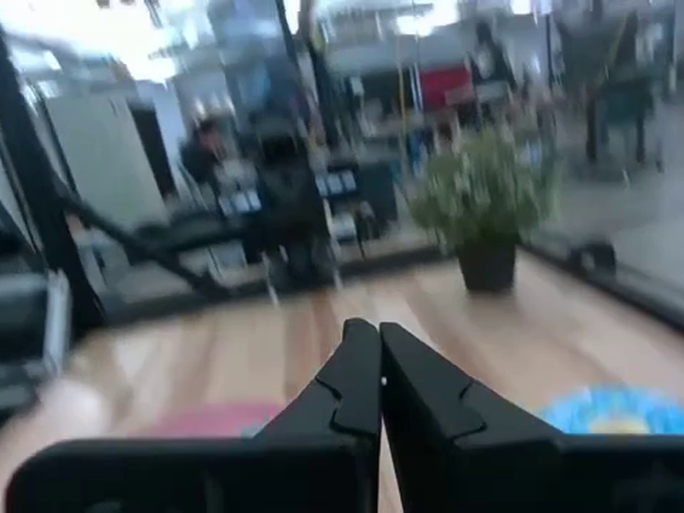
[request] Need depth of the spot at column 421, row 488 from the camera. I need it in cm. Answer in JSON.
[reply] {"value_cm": 7.3}
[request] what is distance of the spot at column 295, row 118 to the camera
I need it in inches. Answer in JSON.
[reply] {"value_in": 24.3}
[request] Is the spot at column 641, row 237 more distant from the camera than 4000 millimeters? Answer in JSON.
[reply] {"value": false}
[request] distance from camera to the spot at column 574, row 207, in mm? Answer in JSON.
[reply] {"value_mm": 3491}
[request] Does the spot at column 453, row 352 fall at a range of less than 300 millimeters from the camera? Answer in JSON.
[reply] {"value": false}
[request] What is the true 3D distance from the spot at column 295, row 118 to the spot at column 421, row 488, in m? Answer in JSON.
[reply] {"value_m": 0.591}
